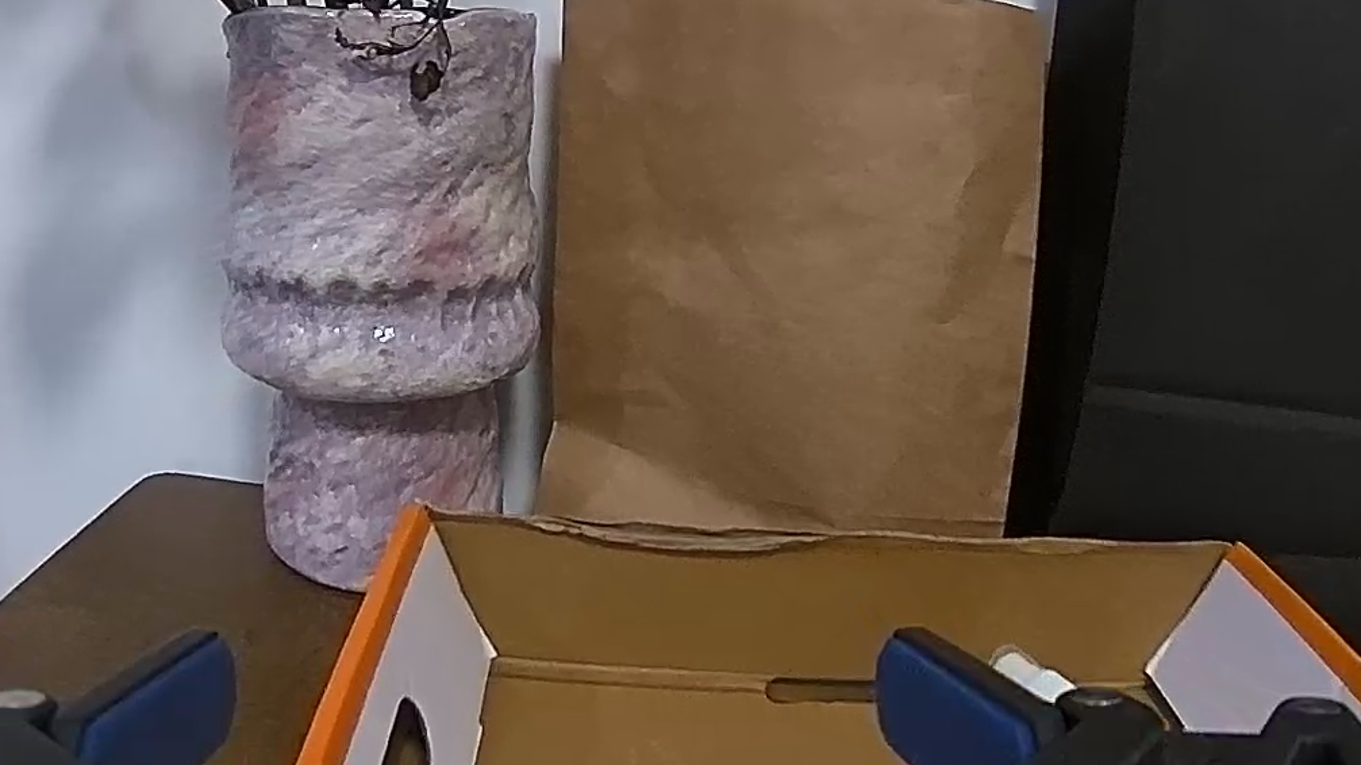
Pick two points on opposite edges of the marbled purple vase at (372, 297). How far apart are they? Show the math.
True size ~ 12.4 cm
Edge pixels: (229, 297), (534, 299)
Apparent size = sqrt((534 - 229)**2 + (299 - 297)**2) = 305 px
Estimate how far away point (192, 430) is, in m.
0.543
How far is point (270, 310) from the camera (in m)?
0.373
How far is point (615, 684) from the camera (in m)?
0.366
